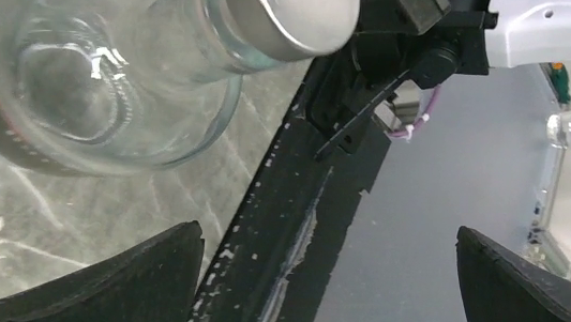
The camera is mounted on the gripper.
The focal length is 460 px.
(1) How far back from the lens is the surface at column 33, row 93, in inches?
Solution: 6.7 in
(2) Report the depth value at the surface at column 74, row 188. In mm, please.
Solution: 305 mm
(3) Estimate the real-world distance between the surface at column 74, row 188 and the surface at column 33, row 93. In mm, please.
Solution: 147 mm
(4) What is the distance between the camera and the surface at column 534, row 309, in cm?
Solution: 8.2 cm
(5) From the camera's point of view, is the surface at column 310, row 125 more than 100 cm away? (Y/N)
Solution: N
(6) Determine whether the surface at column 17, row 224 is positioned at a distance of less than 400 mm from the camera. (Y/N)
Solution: Y
